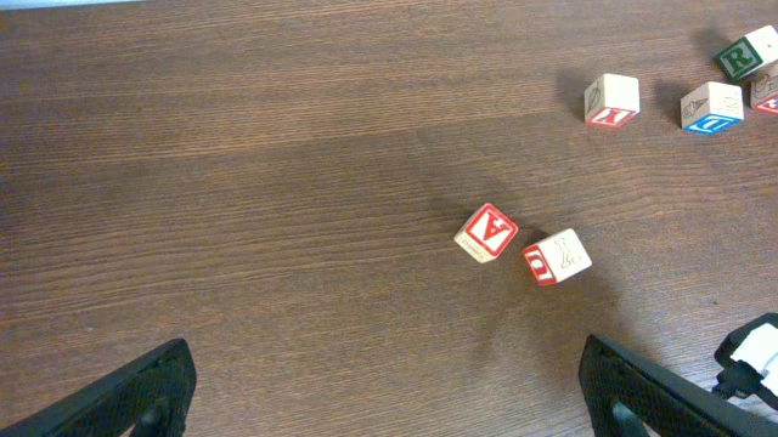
1. I want to know how far the red-lettered block near [484, 236] is from the camera. In m, please. Return JSON.
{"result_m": 0.279}
2. With the gripper opened to 0.016 m, will the red-lettered block near [484, 236] fit between the fingers? Return JSON.
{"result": false}
